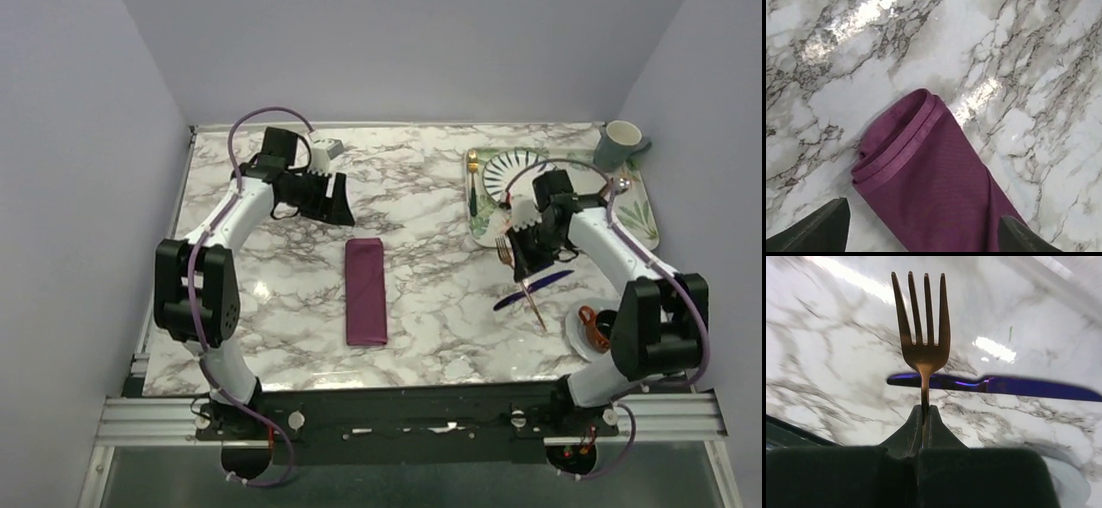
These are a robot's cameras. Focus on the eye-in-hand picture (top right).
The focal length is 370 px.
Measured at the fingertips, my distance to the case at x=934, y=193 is 11.4 cm.
